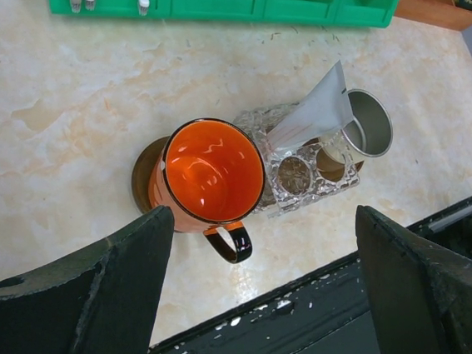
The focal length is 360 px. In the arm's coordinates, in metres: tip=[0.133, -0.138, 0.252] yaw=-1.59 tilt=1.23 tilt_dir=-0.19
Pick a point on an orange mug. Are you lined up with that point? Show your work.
Orange mug: pixel (206, 179)
Where the gripper would land if it went straight down: (158, 259)
Offset right in the image ≈ 0.035 m
Offset up in the image ≈ 0.080 m
Image right, in the arm's axes = (cos(yaw), sin(yaw)) = (cos(-1.59), sin(-1.59)) = (-0.019, -1.000)
Image up, in the arm's axes = (-sin(yaw), cos(yaw)) = (1.000, -0.019)
Move = offset right · image right + offset up · image up = 0.035 · (-0.019, -1.000) + 0.080 · (1.000, -0.019) = (0.079, -0.037) m
Goal = tip + move = (0.133, -0.138) + (0.079, -0.037) = (0.212, -0.175) m
Distance to move = √(0.079² + (-0.037)²) = 0.087 m
Lined up (within 0.02 m)? 0.087 ≥ 0.02, so no
